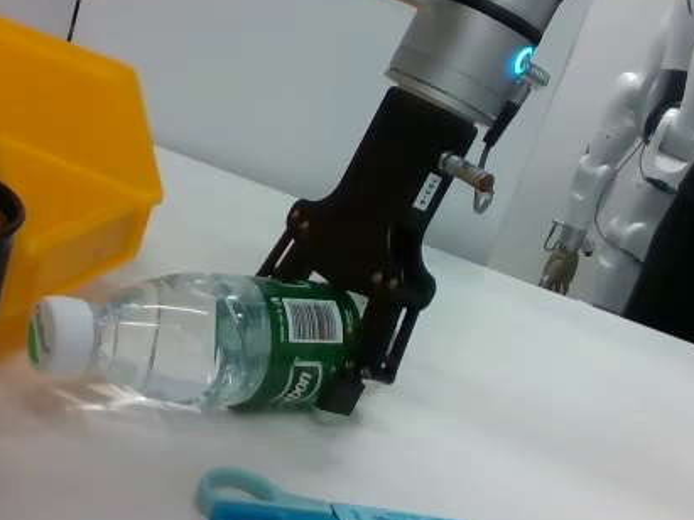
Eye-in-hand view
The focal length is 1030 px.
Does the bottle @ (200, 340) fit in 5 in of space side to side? Yes.
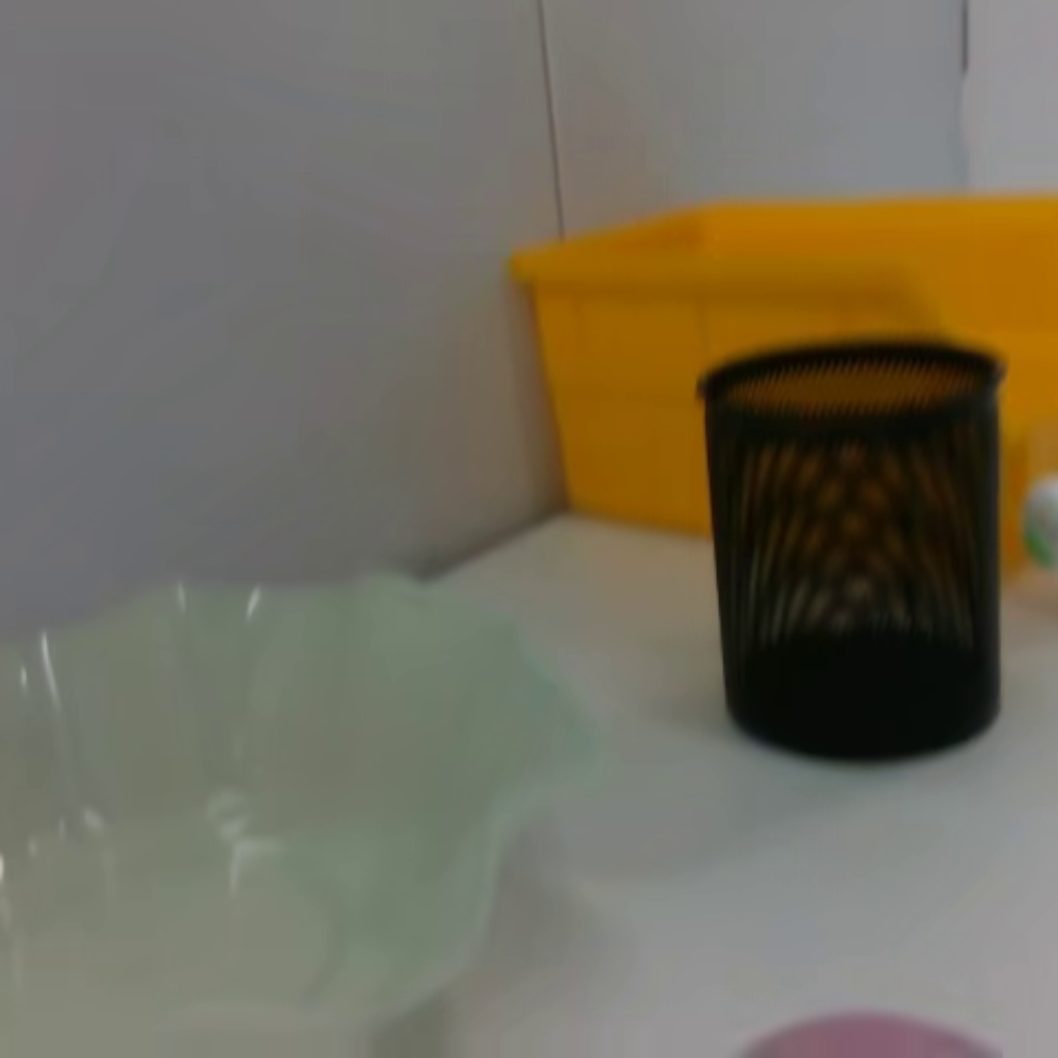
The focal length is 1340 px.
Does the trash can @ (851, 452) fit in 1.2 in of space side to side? No.
